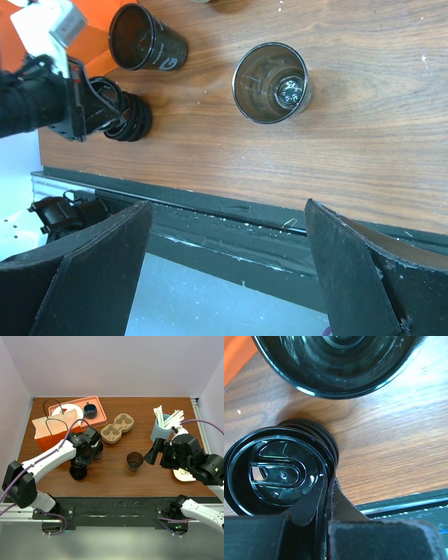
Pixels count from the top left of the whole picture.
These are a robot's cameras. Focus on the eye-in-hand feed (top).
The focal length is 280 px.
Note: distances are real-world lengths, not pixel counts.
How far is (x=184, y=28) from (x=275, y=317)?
499mm

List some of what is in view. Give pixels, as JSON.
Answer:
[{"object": "dark lidless cup", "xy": [147, 45]}]

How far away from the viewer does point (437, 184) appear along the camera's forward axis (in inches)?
12.72

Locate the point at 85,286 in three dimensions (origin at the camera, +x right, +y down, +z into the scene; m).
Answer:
(-0.043, 0.034, 0.082)

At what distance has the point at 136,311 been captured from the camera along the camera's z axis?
61.0 centimetres

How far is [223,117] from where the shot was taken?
446 millimetres

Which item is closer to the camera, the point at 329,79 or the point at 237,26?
the point at 329,79

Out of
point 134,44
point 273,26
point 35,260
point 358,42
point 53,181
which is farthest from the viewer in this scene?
point 53,181

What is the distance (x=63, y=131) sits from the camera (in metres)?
0.344

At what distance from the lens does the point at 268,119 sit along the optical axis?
1.078 feet

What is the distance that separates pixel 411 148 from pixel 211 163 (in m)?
0.287

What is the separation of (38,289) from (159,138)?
471mm

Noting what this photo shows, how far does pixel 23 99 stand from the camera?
0.939 feet

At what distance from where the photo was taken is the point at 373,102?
342mm

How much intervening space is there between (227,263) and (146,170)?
0.780ft

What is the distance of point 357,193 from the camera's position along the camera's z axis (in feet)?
1.203

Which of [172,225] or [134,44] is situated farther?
[172,225]

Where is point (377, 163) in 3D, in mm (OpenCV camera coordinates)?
(189, -11, 350)
